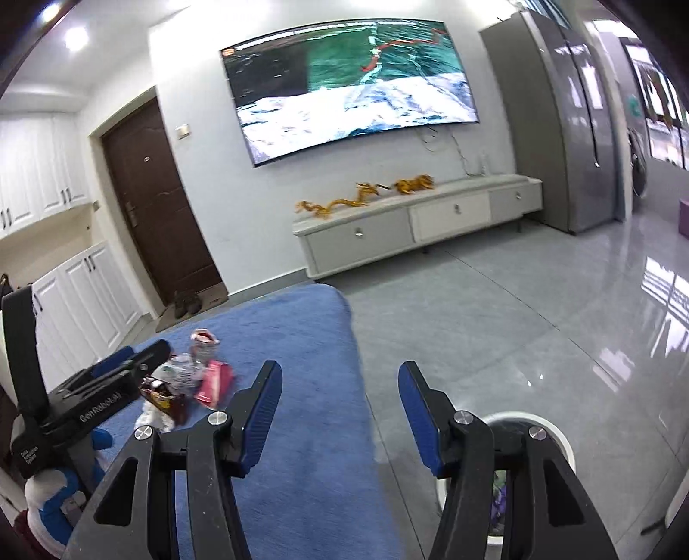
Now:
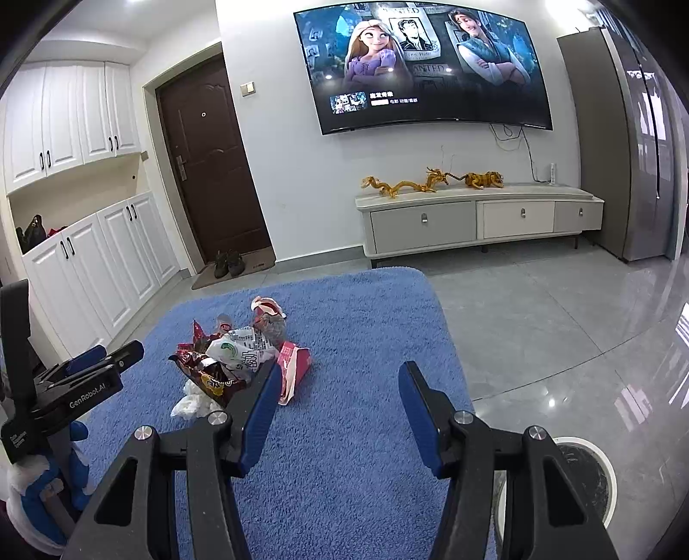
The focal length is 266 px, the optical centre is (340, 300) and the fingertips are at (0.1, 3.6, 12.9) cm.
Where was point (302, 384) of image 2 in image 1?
[228, 392]
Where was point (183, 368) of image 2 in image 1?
[140, 392]
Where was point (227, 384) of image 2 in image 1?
[171, 398]
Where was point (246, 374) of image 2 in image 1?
[186, 390]
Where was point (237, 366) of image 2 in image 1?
[179, 385]
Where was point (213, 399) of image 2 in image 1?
[163, 412]
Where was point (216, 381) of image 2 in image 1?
[163, 397]
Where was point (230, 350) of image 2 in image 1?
[170, 372]
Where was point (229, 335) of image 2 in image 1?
[171, 361]
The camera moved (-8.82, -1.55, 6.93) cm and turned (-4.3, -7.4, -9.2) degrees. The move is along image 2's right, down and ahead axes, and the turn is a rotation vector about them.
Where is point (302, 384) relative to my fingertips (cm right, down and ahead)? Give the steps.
Same point in image 1: (228, 392)
Lens distortion: too large to triangulate
Estimated depth ≈ 29.4 cm
Right of the camera ≈ -4.4 cm
Down from the camera ≈ 9.8 cm
Offset = (right, down, depth) − fingertips = (-4.4, 9.8, 29.4) − (0.1, 3.6, 12.9) = (-4.5, 6.2, 16.5) cm
Between the fingers? no
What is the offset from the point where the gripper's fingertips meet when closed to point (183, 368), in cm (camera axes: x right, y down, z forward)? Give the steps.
Same point in image 1: (140, 392)
Lens distortion: too large to triangulate
Estimated depth ≈ 26.1 cm
Right of the camera ≈ -18.2 cm
Down from the camera ≈ 8.0 cm
Offset = (right, down, depth) − fingertips = (-18.2, 8.0, 26.1) − (0.1, 3.6, 12.9) = (-18.3, 4.4, 13.2) cm
Between the fingers? no
